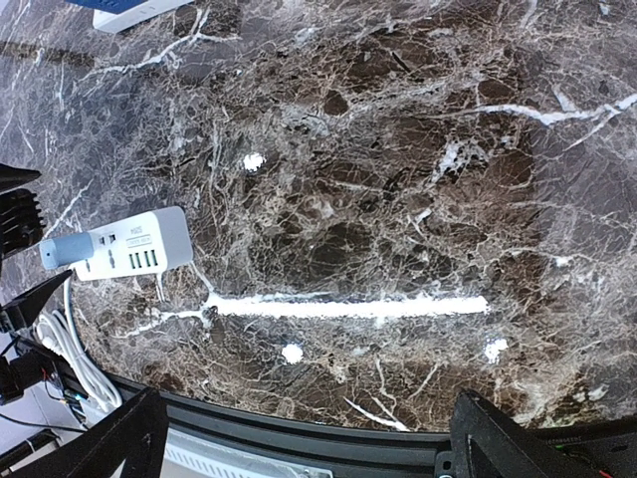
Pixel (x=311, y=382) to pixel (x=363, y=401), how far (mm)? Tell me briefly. roughly 44 mm
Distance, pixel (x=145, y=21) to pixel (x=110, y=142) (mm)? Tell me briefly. ~124 mm
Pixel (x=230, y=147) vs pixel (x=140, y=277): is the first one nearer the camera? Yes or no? yes
